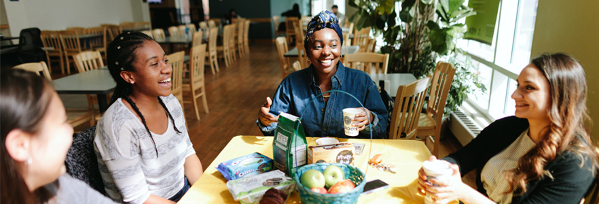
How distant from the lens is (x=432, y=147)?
309 centimetres

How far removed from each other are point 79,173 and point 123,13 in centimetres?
1111

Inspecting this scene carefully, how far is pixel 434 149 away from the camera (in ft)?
8.88

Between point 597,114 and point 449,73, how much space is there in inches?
36.4

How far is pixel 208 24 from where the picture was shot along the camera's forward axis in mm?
10977

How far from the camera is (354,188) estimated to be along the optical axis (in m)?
0.98

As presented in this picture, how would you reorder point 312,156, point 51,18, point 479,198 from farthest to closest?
point 51,18 > point 312,156 > point 479,198

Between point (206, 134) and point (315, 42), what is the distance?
2465 mm

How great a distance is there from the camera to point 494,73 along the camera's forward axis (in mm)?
3191

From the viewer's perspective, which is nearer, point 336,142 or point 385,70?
point 336,142

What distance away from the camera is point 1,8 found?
6.88m

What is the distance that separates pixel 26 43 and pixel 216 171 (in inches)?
278

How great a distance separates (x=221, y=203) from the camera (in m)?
1.16

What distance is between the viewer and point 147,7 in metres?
11.8

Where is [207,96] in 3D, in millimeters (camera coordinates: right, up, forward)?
(-1444, 80, 5492)

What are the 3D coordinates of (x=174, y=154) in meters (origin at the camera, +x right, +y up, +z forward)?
(-0.53, -0.22, 1.48)

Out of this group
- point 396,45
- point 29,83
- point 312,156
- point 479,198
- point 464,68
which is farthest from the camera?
point 396,45

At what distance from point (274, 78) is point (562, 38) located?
5158mm

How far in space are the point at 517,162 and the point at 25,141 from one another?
4.63 ft

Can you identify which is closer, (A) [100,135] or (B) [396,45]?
(A) [100,135]

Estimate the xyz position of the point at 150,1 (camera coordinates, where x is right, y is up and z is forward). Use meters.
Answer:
(-5.35, 3.62, 12.55)

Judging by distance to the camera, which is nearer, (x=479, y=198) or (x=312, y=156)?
(x=479, y=198)

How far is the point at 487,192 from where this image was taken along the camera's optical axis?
131 centimetres
